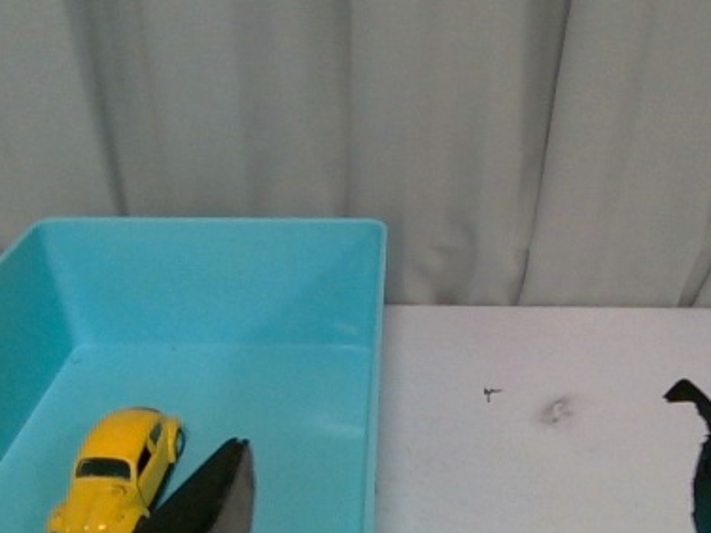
farther from viewpoint the yellow beetle toy at 114,481 vs the surface at 326,407 = the surface at 326,407
distance from the yellow beetle toy at 114,481 to the surface at 326,407 = 15.3 centimetres
range delta the surface at 2,220 minus the surface at 638,84 = 9.5 centimetres
the surface at 377,191 observed depth = 54.4 centimetres
the surface at 280,106 distance from lens = 51.3 centimetres
the surface at 655,286 minus the surface at 120,55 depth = 8.8 centimetres
